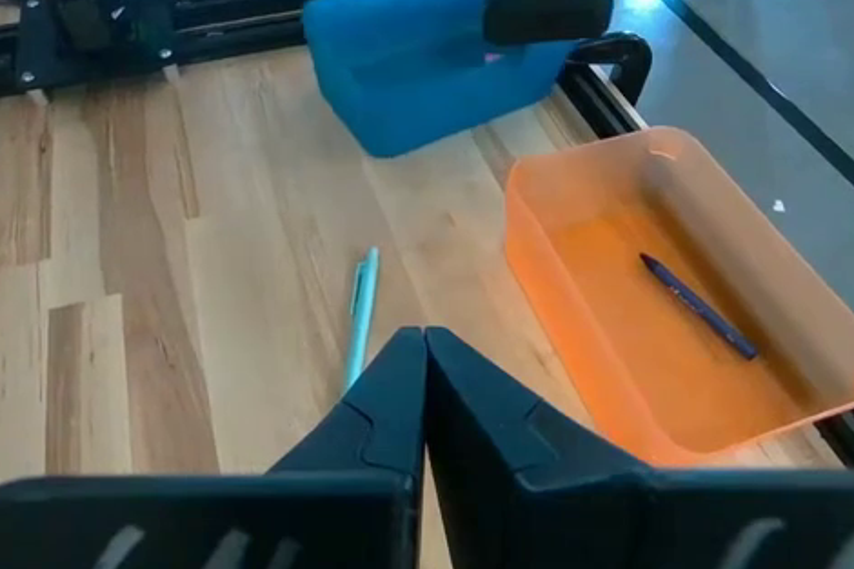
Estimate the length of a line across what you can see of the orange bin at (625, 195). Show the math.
True size ≈ 19.1 cm
Opposite edges: (611, 140), (766, 434)
Apparent size = √((766 − 611)² + (434 − 140)²) = 332 px
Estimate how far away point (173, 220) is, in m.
0.409
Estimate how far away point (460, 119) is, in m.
0.452
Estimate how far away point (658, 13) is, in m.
2.105
